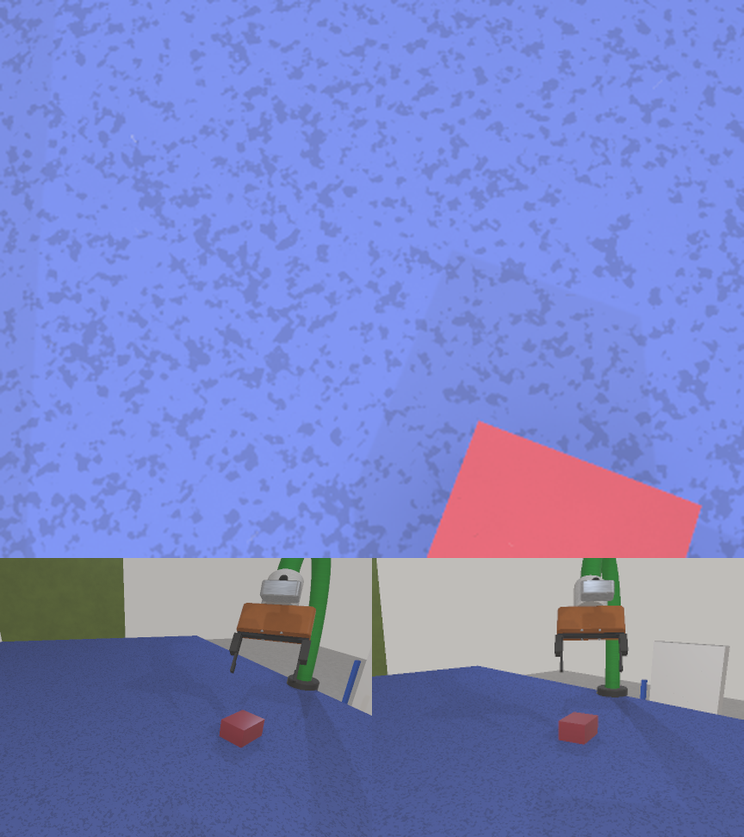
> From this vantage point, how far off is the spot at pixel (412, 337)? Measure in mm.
263 mm
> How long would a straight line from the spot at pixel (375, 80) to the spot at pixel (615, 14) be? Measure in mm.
76 mm
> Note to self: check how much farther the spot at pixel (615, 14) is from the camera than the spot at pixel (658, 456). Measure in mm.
47 mm
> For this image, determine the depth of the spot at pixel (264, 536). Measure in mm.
246 mm
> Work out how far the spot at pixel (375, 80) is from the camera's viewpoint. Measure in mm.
292 mm
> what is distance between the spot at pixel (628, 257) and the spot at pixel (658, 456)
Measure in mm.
56 mm
